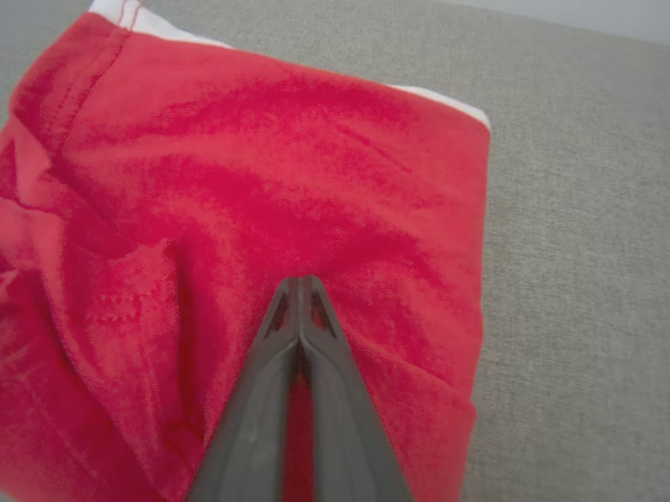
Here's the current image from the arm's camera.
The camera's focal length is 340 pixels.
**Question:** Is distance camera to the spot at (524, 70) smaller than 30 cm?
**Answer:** yes

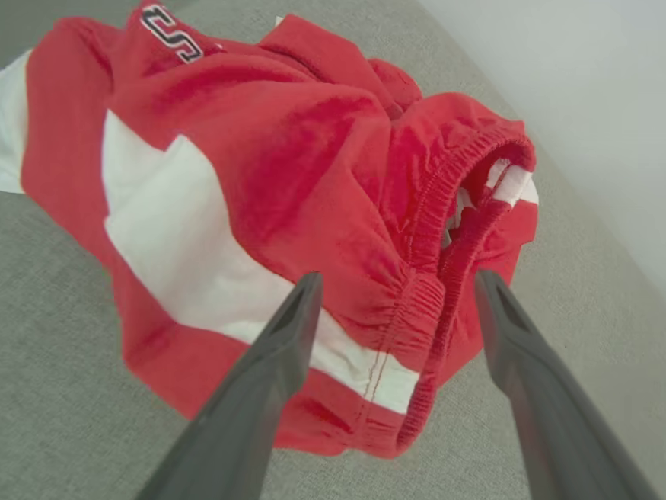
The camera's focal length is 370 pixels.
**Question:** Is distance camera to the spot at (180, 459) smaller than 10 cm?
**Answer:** yes

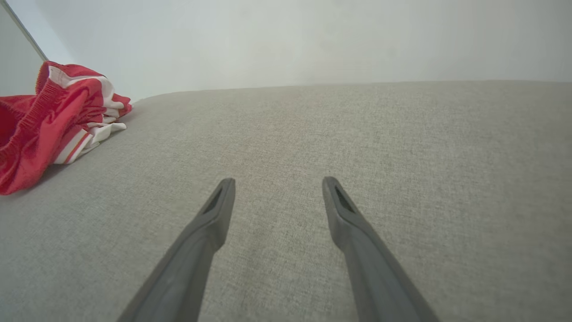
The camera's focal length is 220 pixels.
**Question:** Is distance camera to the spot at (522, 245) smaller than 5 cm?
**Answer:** no

